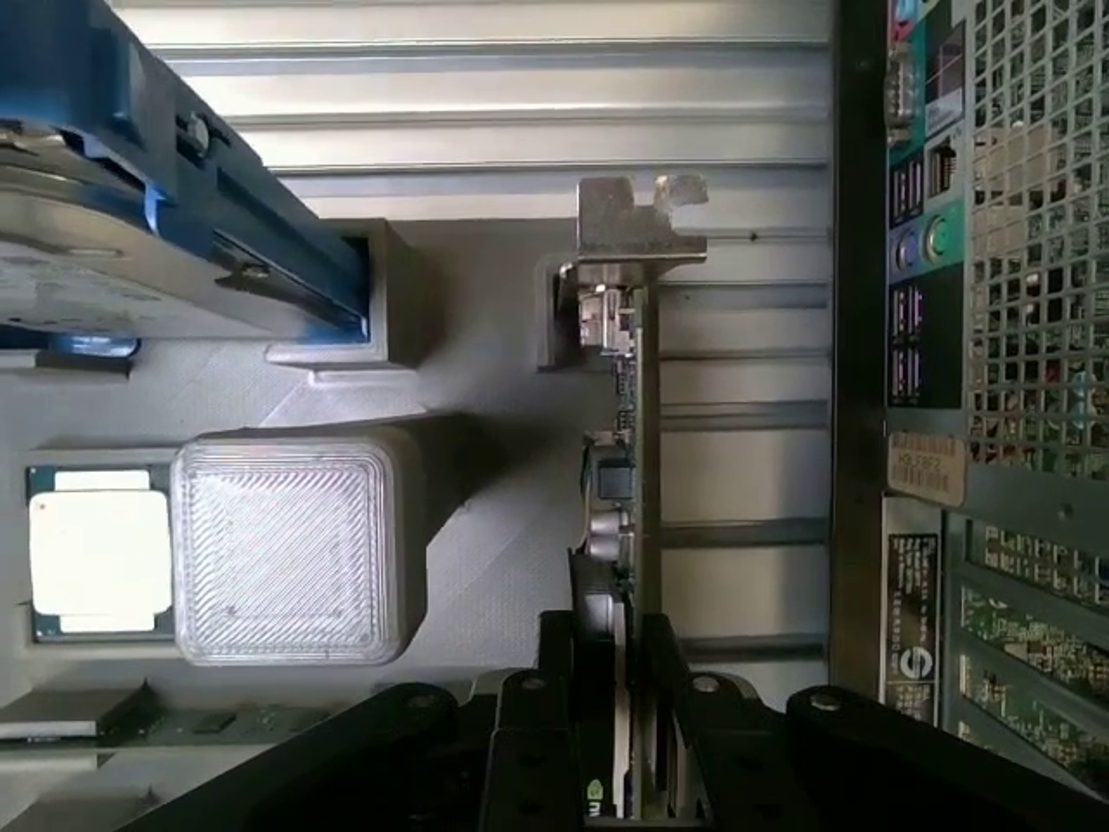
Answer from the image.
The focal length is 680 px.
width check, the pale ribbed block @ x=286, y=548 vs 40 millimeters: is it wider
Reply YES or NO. NO
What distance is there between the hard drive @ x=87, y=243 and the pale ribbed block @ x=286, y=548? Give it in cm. 6.5 centimeters
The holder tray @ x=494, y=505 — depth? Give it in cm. 22.3 centimeters
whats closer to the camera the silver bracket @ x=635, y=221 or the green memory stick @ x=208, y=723 the silver bracket
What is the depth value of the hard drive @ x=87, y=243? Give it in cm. 10.5 centimeters
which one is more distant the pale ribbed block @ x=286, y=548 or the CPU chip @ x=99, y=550 the CPU chip
